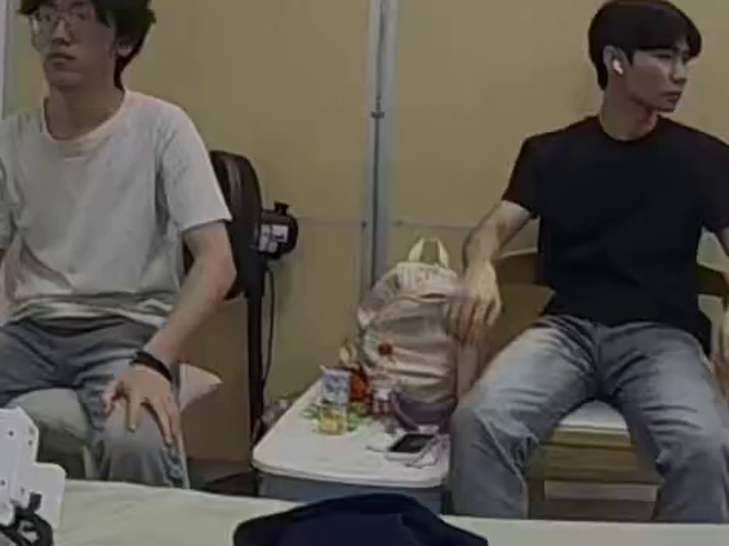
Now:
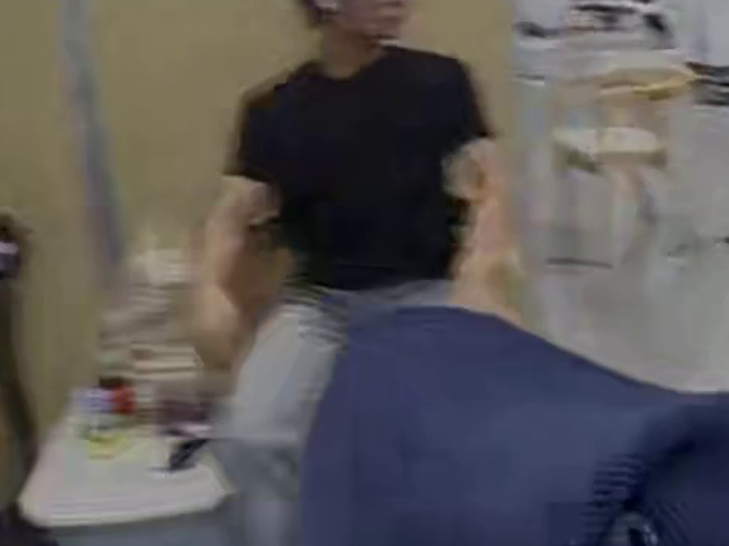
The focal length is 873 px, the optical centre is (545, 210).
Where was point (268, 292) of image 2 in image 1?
[522, 314]
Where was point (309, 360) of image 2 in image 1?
[554, 374]
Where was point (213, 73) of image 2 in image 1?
[496, 117]
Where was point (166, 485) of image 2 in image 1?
[391, 462]
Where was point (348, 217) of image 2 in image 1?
[607, 263]
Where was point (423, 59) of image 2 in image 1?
[695, 136]
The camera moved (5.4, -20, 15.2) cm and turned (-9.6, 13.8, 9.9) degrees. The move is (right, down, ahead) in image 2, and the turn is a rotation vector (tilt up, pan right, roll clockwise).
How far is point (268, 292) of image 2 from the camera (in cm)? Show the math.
Same point in image 1: (522, 314)
Lens distortion: too large to triangulate
Estimated depth ≈ 172.9 cm
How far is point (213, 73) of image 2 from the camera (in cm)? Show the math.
Same point in image 1: (496, 117)
Lens distortion: too large to triangulate
Estimated depth ≈ 180.7 cm
